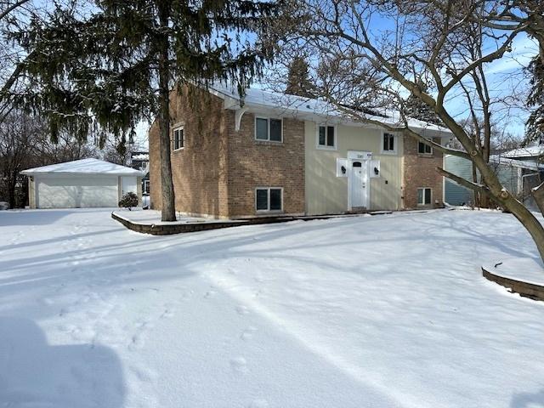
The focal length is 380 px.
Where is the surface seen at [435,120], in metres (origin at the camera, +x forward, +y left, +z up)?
(14.65, -6.32, 3.23)

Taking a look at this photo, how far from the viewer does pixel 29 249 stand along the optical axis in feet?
26.4

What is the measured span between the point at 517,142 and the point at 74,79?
1187 inches

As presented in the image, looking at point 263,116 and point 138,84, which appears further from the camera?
point 263,116

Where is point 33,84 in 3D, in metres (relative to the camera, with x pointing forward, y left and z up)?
(10.59, 6.66, 3.33)

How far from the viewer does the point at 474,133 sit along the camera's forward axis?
1936 centimetres

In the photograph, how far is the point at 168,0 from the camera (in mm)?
9727

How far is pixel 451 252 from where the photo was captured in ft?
23.8

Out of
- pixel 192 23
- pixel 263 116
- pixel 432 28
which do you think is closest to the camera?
pixel 432 28

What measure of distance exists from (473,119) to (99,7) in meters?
14.5

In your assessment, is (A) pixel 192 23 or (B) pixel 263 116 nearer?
(A) pixel 192 23

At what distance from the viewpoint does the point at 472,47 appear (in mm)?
7945

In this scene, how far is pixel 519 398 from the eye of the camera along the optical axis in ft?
8.06

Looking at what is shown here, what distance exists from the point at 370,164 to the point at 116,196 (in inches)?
705

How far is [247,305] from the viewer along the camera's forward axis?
426 cm

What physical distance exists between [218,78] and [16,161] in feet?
82.9

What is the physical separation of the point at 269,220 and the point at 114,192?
1732cm

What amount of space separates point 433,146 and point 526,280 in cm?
229

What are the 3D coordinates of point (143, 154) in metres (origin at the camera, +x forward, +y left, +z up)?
(47.34, 16.07, 6.20)

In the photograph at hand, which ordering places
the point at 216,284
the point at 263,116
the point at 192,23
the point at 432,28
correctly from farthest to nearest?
the point at 263,116 → the point at 192,23 → the point at 432,28 → the point at 216,284

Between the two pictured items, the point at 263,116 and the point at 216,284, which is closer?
the point at 216,284

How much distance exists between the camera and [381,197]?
49.7 feet

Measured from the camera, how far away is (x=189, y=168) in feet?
45.3
